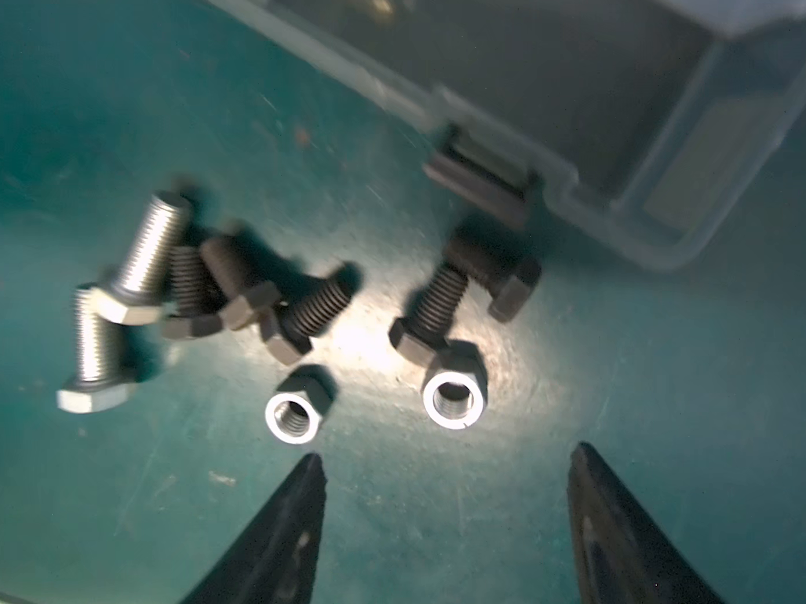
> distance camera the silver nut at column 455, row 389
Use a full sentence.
From the lens, the silver nut at column 455, row 389 is about 15.7 centimetres away.
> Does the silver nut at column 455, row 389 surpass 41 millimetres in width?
no
